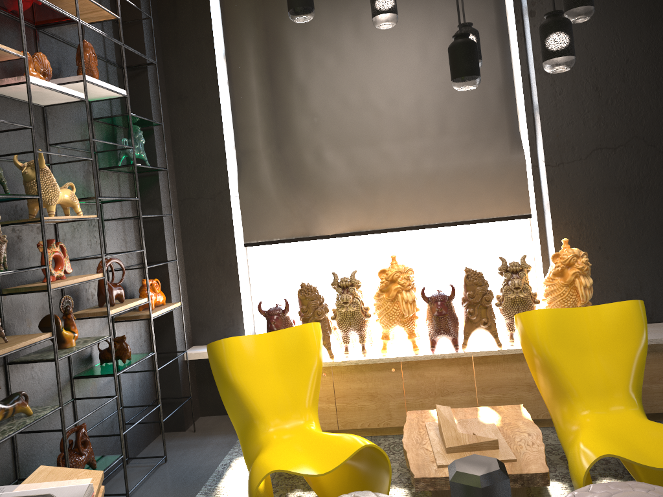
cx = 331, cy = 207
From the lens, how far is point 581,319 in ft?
9.68

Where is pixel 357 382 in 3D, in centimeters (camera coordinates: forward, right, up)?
(375, 17, -115)

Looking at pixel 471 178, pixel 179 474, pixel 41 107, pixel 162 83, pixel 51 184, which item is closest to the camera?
pixel 51 184

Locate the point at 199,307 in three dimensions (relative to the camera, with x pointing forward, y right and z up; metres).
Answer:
(4.53, -1.04, -0.79)

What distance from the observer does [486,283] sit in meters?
3.60

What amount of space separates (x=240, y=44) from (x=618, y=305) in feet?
10.5

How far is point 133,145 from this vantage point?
3.74 meters

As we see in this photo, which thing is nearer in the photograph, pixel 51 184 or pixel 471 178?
pixel 51 184

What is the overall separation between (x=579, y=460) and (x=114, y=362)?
2415 millimetres

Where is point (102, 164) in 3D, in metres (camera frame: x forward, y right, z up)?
(3.85, -1.54, 0.28)

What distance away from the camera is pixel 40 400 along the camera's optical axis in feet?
9.81

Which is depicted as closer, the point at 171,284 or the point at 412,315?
the point at 412,315

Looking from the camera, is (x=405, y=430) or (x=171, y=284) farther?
(x=171, y=284)

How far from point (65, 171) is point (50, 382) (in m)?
1.21

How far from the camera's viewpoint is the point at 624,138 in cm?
388

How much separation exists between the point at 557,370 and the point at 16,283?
9.05 feet

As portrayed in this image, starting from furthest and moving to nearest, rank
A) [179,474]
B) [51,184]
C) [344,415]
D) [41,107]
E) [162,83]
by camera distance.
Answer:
[162,83], [344,415], [179,474], [41,107], [51,184]

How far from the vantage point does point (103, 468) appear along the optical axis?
9.99ft

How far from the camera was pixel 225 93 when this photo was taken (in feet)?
15.3

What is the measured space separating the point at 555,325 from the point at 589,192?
1.38 m

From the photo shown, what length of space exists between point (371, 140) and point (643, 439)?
2.61 metres

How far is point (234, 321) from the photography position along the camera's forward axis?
4496 mm

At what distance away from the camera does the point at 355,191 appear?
4.34 metres
